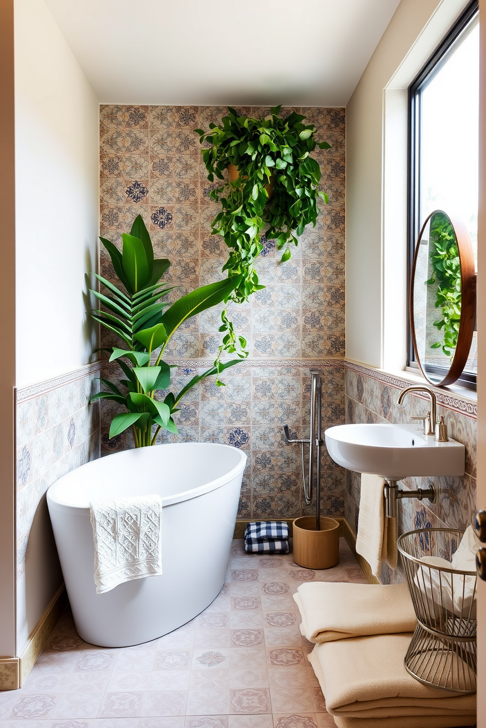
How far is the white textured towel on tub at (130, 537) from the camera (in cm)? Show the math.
Endpoints: (111, 498), (111, 590)
Physical size ≈ 34.4 cm
Size in the image = 590 − 498 = 92 px
Focal length ≈ 520 px
Distance = focal length × physical size ÷ size in the image = 520 × 34.4 ÷ 92 = 194.4 cm
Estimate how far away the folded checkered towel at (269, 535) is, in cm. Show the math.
Endpoints: (244, 536), (288, 536)
Physical size ≈ 25.8 cm
Size in the image = 288 − 244 = 44 px
Distance = focal length × physical size ÷ size in the image = 520 × 25.8 ÷ 44 = 304.9 cm
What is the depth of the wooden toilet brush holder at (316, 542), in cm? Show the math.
Endpoints: (314, 515), (314, 569)
Physical size ≈ 29.2 cm
Size in the image = 569 − 515 = 54 px
Distance = focal length × physical size ÷ size in the image = 520 × 29.2 ÷ 54 = 281.2 cm
